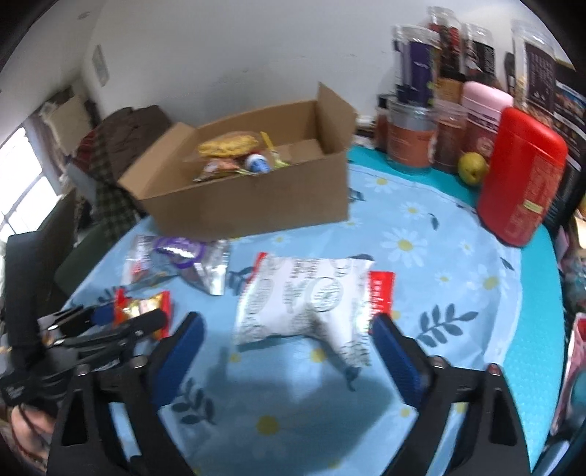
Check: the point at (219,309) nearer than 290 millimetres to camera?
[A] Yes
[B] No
[A] Yes
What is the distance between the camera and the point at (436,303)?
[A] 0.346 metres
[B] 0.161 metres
[B] 0.161 metres
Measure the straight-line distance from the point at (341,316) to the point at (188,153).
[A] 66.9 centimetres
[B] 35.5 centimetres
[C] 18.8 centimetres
[B] 35.5 centimetres
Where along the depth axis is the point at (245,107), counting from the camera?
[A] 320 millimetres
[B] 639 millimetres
[B] 639 millimetres
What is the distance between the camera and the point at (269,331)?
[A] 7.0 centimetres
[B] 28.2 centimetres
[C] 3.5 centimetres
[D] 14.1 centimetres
[D] 14.1 centimetres
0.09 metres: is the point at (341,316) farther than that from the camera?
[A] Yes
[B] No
[A] Yes
